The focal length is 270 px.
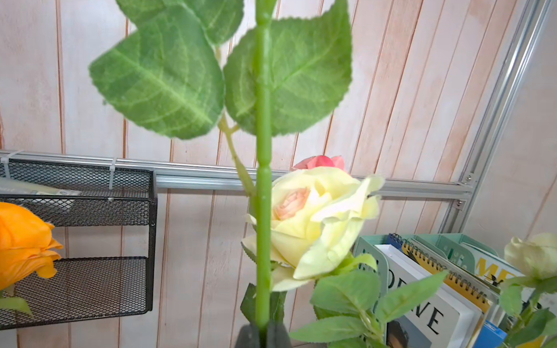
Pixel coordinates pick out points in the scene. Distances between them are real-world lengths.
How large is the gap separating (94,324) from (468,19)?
2.871 ft

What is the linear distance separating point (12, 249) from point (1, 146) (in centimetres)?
24.1

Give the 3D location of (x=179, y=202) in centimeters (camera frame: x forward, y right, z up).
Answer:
(43.7, -16.3, -4.5)

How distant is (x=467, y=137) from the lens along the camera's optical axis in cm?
67.3

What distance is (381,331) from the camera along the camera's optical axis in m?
0.179

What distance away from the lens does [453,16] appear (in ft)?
1.834

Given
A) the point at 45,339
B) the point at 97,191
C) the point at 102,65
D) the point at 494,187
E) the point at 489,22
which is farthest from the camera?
the point at 494,187

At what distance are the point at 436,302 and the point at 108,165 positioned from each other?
49.1 centimetres

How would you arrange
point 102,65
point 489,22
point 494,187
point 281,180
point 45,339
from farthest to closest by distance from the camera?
point 494,187 → point 489,22 → point 45,339 → point 281,180 → point 102,65

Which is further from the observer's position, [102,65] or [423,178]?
[423,178]

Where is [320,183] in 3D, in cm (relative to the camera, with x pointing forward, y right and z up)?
(15.5, 2.3, -0.5)

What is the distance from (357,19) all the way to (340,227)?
17.81 inches

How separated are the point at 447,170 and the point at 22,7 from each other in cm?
81.5

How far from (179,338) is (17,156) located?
39.0cm

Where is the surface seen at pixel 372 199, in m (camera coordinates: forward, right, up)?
(0.145, 0.048, -0.013)

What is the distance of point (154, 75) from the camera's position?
6.7 cm

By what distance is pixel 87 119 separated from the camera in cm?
35.3

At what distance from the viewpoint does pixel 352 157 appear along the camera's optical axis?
1.828 ft

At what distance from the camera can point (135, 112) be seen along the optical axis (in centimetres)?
6.9

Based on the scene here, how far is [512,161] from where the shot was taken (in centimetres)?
63.3

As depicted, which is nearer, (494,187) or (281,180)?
(281,180)

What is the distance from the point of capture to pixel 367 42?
0.500 meters

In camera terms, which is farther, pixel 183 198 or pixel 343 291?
pixel 183 198
